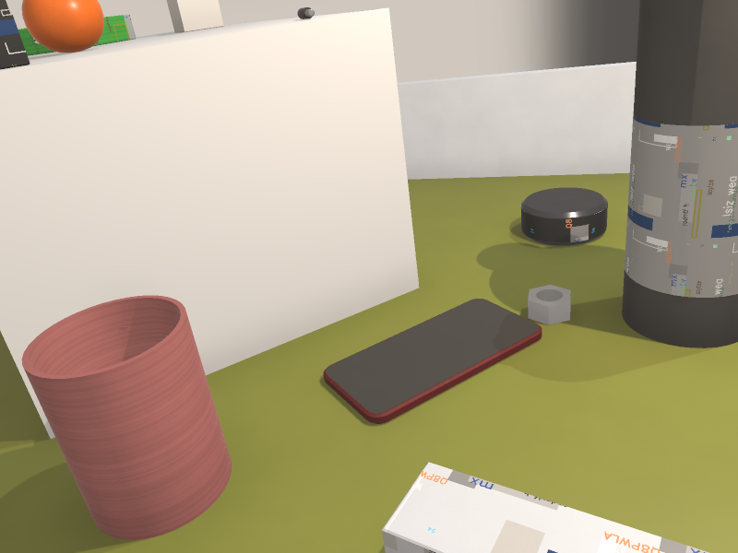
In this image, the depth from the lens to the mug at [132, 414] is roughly 11.6 inches.
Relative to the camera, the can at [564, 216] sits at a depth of 22.7 inches.
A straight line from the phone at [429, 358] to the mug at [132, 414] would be 8.3 inches long.
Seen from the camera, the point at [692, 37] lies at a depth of 13.2 inches.
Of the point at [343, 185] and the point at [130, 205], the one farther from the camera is the point at [343, 185].
